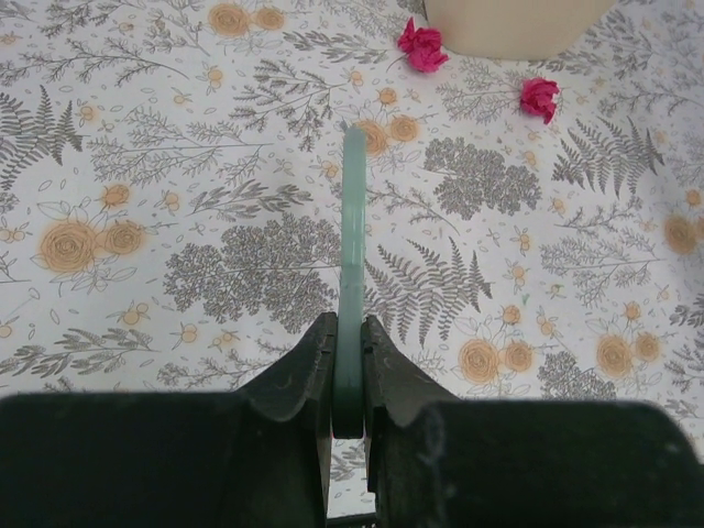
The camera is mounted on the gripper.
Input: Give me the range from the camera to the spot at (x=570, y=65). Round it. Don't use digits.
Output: Fifty centimetres
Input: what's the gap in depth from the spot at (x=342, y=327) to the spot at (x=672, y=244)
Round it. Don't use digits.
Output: Thirty-three centimetres
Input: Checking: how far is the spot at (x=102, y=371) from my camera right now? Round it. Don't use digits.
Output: Thirty-three centimetres
